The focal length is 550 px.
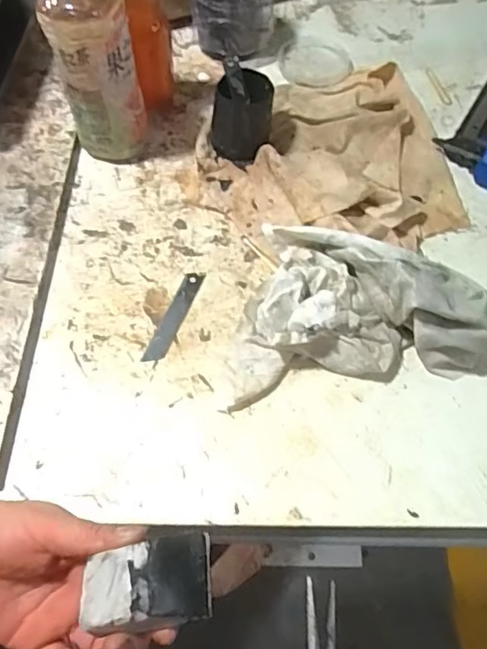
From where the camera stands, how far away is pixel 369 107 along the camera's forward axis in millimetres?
584

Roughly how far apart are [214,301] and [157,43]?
0.881 feet

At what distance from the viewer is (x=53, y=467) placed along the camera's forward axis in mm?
413

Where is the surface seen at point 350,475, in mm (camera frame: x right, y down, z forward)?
(82, 116, 419)

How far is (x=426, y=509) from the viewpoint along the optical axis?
1.343 feet

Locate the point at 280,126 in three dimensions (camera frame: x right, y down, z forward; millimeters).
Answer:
(40, -210, 582)

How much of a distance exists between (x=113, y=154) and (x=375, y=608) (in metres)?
1.022

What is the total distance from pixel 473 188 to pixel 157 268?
0.340m

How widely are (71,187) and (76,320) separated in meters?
0.155

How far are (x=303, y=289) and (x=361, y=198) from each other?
129 mm

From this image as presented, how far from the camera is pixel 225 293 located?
0.498m

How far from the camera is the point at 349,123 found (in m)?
0.581

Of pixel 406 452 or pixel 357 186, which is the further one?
pixel 357 186

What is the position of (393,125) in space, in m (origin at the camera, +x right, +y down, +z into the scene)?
(0.162, -0.215, 0.590)

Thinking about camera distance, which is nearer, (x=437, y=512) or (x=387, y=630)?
(x=437, y=512)

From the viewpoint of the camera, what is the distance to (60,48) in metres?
0.459

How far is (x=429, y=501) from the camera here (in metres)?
0.413

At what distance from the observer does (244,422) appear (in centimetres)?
43.6

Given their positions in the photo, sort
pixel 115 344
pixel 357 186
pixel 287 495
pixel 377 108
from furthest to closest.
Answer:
pixel 377 108
pixel 357 186
pixel 115 344
pixel 287 495

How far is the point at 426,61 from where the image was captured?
675mm

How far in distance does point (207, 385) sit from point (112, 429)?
0.083 m

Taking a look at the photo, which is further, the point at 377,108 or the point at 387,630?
the point at 387,630

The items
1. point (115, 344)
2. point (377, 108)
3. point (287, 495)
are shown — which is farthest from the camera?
point (377, 108)
